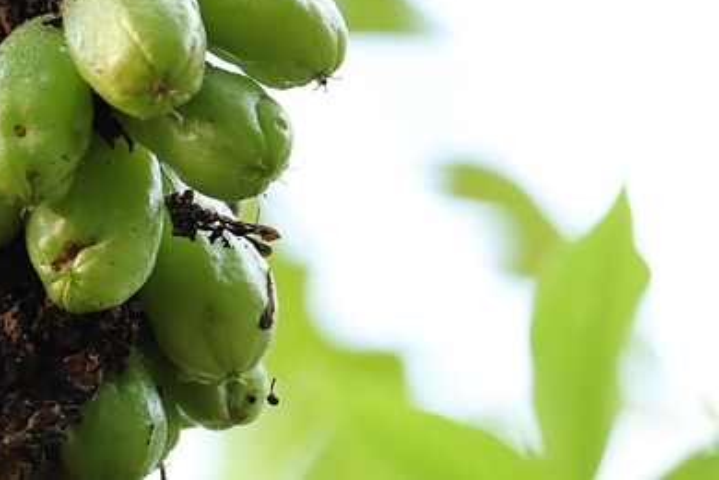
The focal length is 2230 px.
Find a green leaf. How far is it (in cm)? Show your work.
Location: (511, 211)
Edge pixels: (458, 161), (552, 257)
Size in the image = sqrt((552 - 458)^2 + (257 - 161)^2) = 134 px
True size: about 4.5 cm
Distance = focal length * true size / size in the image = 2230 * 4.5 / 134 = 74.9 cm
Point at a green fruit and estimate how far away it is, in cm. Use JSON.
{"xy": [255, 4], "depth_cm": 50.1}
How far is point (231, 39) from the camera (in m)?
0.50
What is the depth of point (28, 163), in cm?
48.1
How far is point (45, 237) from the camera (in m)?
0.49
